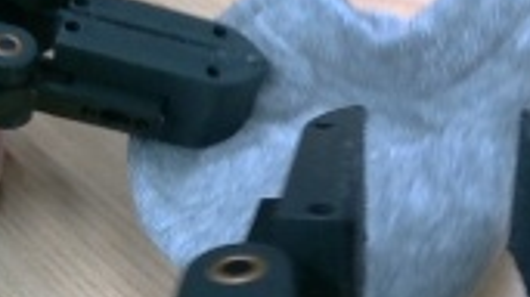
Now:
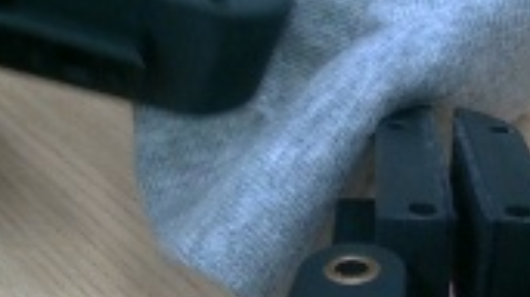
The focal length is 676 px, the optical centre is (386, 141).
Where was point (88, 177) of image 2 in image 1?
[85, 186]
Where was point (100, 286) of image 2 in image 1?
[95, 282]
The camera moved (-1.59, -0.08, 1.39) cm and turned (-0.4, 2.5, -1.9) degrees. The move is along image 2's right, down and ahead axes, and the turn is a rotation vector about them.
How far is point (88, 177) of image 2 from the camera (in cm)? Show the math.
In image 1: (85, 186)
Lens distortion: small
Without the rotation = (85, 186) rotated by (0.4, -2.5, 1.9) degrees = (48, 171)
Parallax in x = 48 − 88 = -40 px
Pixels from centre = 48 − 386 = -338 px
Depth = (focal length × move right − pixels from centre × move ahead) / parallax = (676 × (-1.59) − (-338) × 1.39) / (-40) = (-1074.84 − (-469.82)) / (-40) = -605.02 / (-40) = 15.1 cm
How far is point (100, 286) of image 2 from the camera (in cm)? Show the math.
In image 1: (95, 282)
Lens distortion: small
Without the rotation = (95, 282) rotated by (0.4, -2.5, 1.9) degrees = (55, 269)
Parallax in x = 55 − 100 = -45 px
Pixels from centre = 55 − 386 = -331 px
Depth = (focal length × move right − pixels from centre × move ahead) / parallax = (676 × (-1.59) − (-331) × 1.39) / (-45) = (-1074.84 − (-460.09)) / (-45) = -614.75 / (-45) = 13.7 cm
